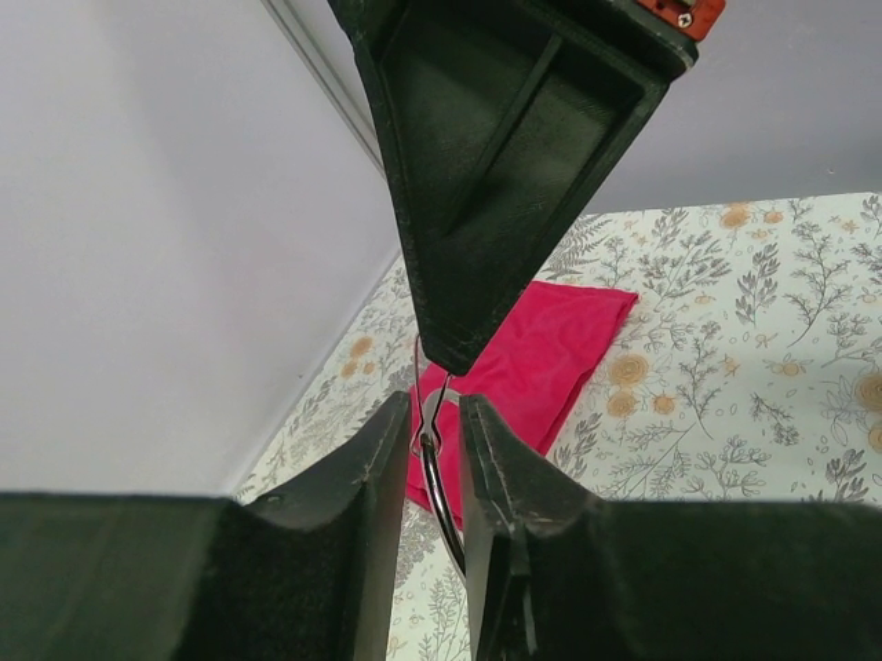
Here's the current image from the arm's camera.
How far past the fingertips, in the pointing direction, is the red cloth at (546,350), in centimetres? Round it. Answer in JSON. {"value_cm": 28}
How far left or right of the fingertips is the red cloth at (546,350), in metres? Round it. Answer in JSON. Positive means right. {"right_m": 0.11}
